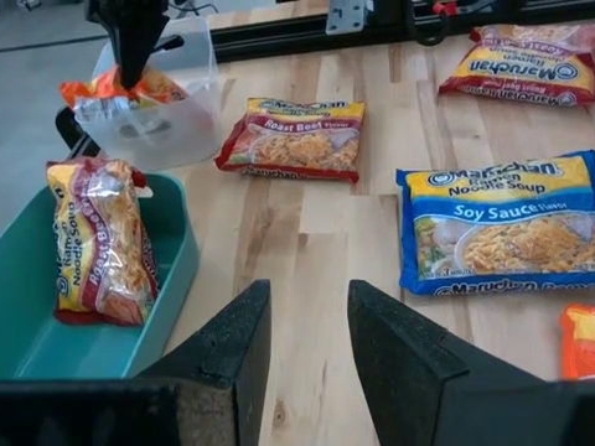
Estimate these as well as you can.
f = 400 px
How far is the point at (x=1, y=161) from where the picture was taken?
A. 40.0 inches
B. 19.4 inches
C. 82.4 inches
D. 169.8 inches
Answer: C.
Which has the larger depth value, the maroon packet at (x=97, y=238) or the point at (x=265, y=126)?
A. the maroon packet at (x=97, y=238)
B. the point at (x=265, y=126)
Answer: B.
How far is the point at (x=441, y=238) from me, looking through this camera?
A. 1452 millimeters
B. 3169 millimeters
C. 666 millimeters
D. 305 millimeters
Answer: D.
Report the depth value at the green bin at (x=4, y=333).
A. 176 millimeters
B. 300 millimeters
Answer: B.
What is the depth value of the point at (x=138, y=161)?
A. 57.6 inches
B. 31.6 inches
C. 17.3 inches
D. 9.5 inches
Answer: C.
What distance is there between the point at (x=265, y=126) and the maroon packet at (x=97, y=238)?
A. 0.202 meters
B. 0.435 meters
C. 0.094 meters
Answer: A.
